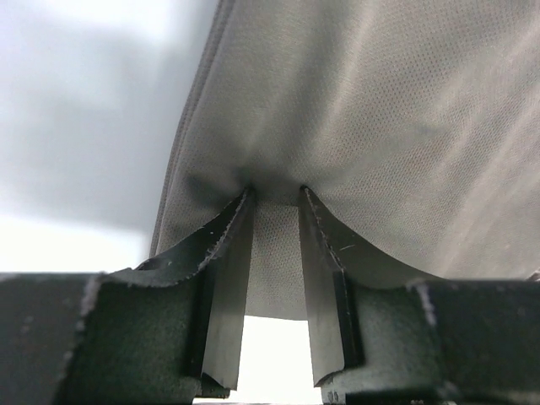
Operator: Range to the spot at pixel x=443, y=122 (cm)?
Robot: around 15.9 cm
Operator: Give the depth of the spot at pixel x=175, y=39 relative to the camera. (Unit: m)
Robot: around 0.132 m
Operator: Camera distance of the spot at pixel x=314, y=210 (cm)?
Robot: around 12.6 cm
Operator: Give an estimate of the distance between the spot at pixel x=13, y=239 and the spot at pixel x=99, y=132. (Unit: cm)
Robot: around 6.5 cm
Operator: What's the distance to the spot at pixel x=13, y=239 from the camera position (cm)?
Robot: around 14.6 cm
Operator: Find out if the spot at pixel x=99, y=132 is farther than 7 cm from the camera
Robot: yes
